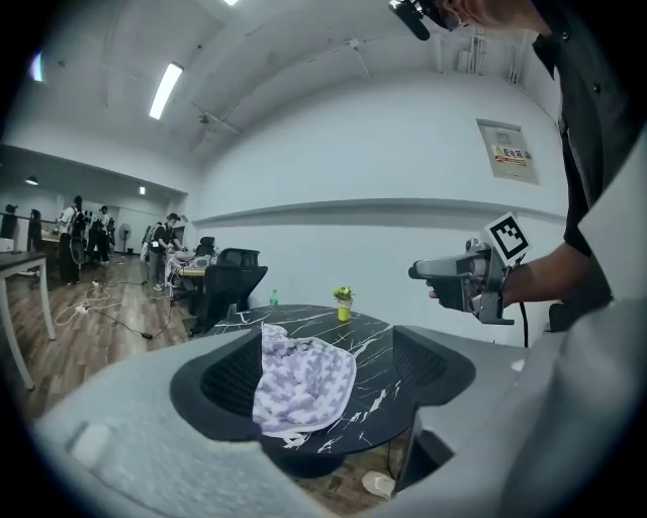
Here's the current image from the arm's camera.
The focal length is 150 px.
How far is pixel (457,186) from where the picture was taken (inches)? About 31.1 inches
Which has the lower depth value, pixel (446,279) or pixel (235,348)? Pixel (235,348)
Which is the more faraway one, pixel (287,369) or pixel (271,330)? Pixel (271,330)
